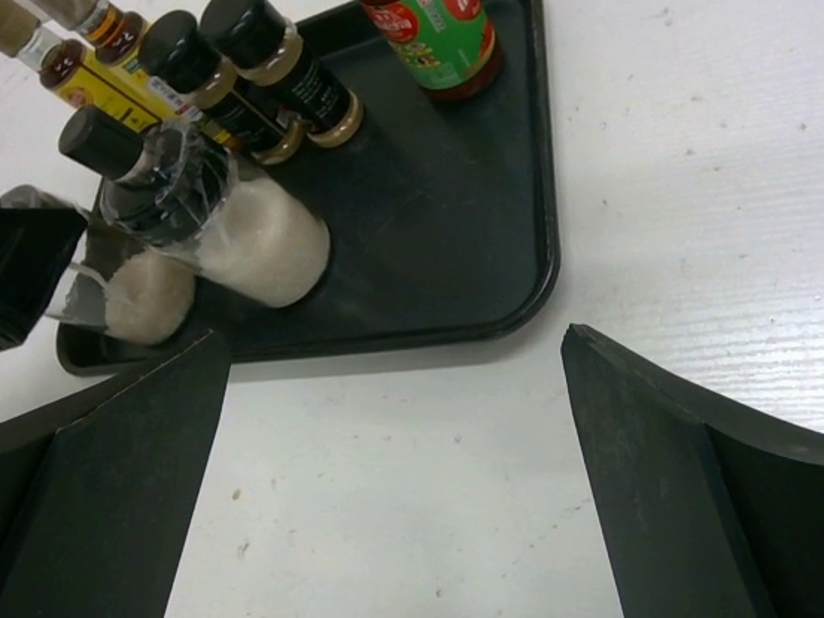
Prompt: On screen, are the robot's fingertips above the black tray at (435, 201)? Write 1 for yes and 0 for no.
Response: 0

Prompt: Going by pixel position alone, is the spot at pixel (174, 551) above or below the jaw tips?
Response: below

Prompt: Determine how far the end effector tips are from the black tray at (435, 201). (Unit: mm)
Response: 183

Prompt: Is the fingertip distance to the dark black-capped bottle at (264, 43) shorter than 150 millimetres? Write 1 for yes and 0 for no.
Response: 0

